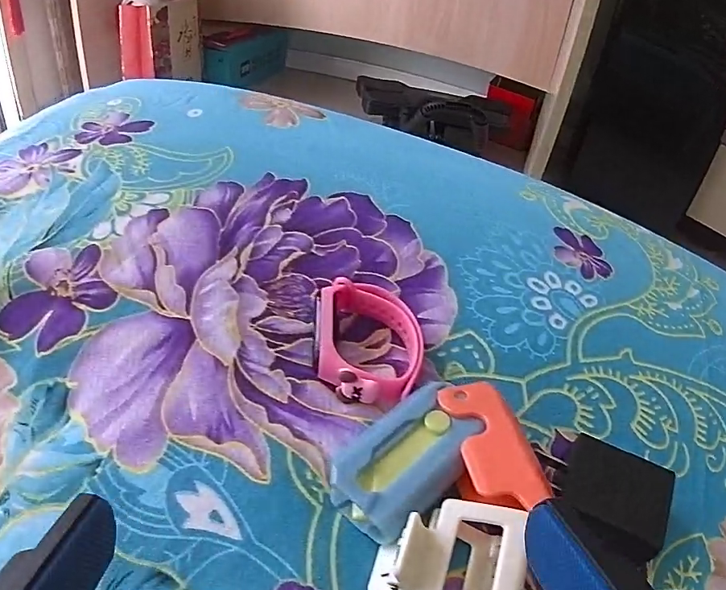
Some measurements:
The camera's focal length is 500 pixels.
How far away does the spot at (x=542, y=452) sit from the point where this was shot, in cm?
I'd estimate 20.3cm.

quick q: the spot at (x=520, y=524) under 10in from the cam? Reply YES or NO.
YES.

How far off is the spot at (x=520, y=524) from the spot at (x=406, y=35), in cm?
It's about 137.6cm.

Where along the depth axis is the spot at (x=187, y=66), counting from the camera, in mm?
Close to 1231mm.

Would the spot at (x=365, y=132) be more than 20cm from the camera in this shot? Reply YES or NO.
YES.

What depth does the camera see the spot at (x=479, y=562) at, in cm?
Approximately 14.5cm.

